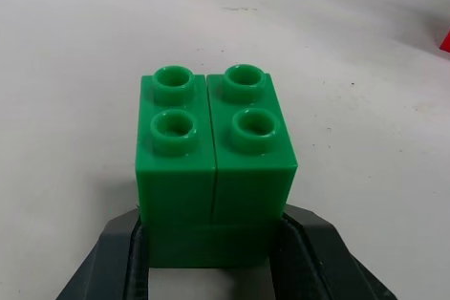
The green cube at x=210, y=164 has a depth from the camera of 7.7 centimeters.
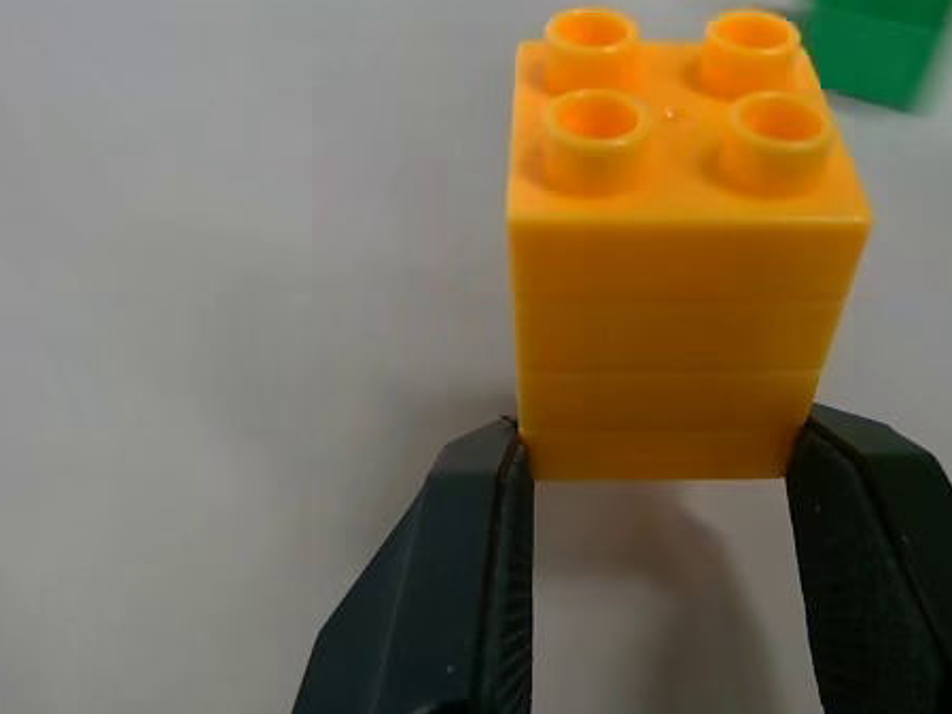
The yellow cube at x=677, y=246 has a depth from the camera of 7.7 centimeters.
